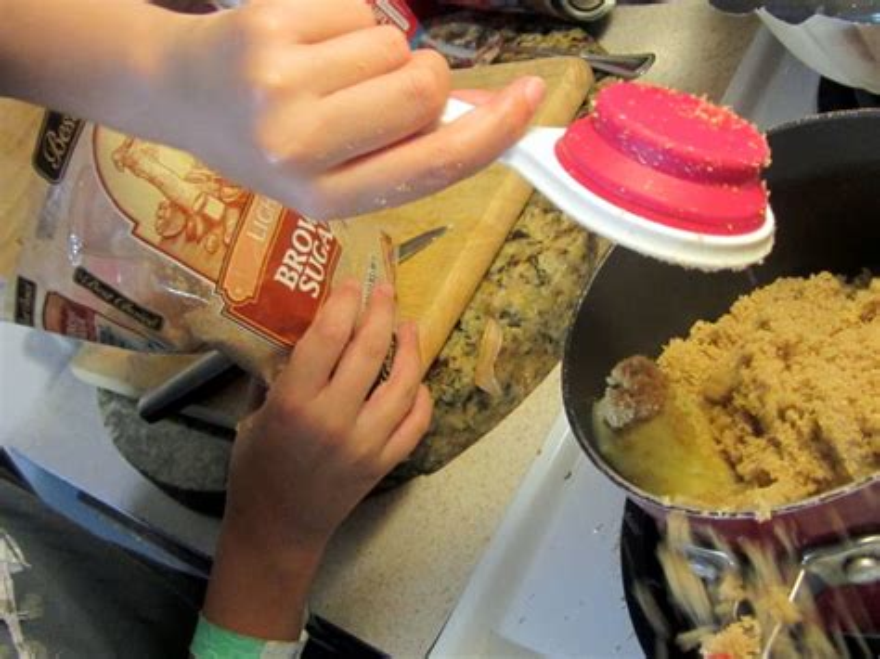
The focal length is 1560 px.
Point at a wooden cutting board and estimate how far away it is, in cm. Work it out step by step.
Pixel: (422, 273)
Edge pixels: (132, 396), (589, 84)
Size in pixels = sqrt((589 - 132)^2 + (396 - 84)^2) = 553 px
Real size ≈ 27.0 cm
Distance from the camera = focal length * real size / size in pixels = 1560 * 27.0 / 553 = 76.2 cm
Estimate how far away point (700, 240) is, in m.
0.521
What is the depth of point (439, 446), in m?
0.738
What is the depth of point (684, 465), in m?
0.614
